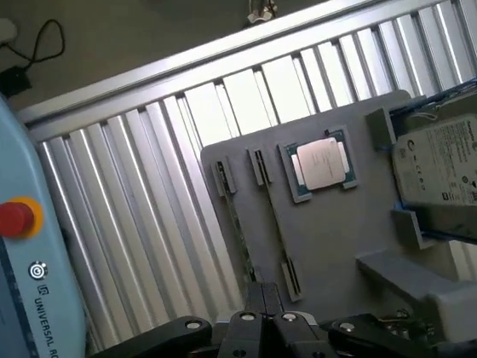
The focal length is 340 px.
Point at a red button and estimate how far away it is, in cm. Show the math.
Position in the image: (12, 216)
Edges: (12, 202), (12, 236)
Span in the image = 236 - 202 = 34 px
Physical span ~ 2.8 cm
Depth = focal length * physical span / span in the image = 340 * 2.8 / 34 = 28.0 cm
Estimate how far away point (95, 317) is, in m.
0.338
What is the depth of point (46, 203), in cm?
29.4
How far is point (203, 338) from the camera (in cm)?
10.2
